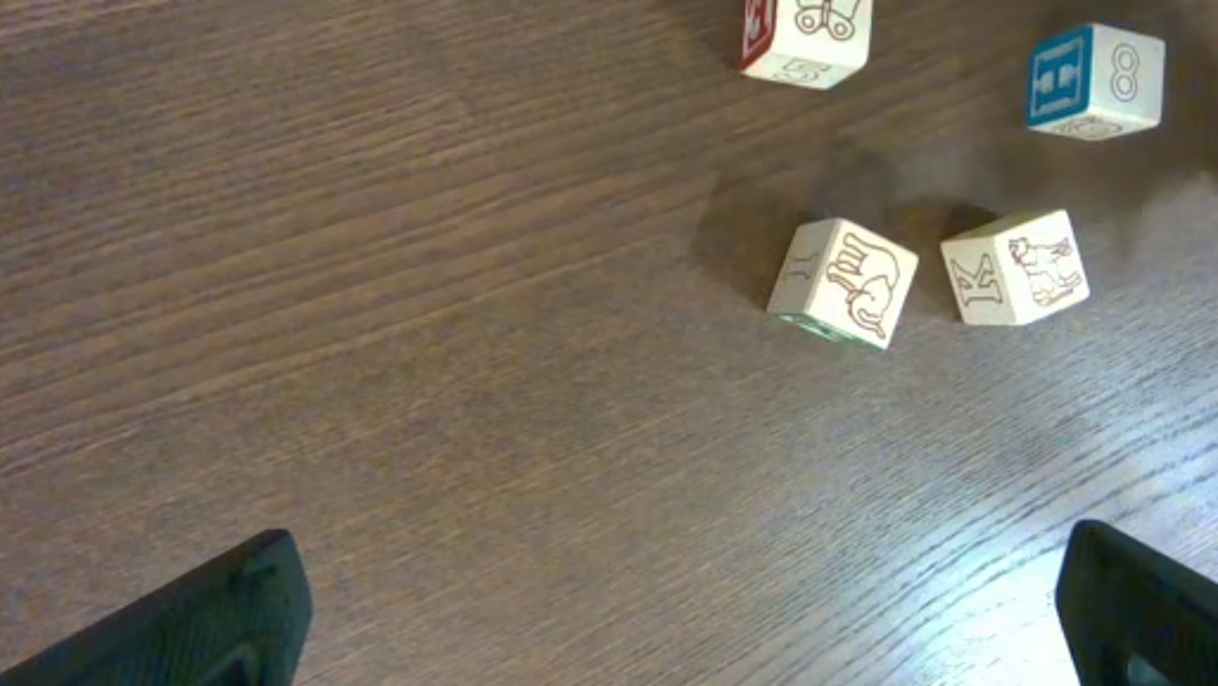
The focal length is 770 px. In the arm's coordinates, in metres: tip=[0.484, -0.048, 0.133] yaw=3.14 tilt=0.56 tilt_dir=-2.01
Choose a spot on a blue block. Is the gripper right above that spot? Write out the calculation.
Blue block: at (1062, 55)
Going straight down, the gripper lands at: (565, 427)
Gap right in the image ≈ 0.167 m
Gap up in the image ≈ 0.124 m
Image right, in the arm's axes = (cos(yaw), sin(yaw)) = (cos(3.14), sin(3.14)) = (-1.000, 0.002)
Image up, in the arm's axes = (-sin(yaw), cos(yaw)) = (-0.002, -1.000)
Move = gap right × image right + gap up × image up = 0.167 × (-1.000, 0.002) + 0.124 × (-0.002, -1.000) = (-0.167, -0.124) m
Goal = tip + move = (0.484, -0.048) + (-0.167, -0.124) = (0.317, -0.172) m
Distance to move = √((-0.167)² + (-0.124)²) = 0.208 m
Lined up (within 0.02 m)? 0.208 ≥ 0.02, so no
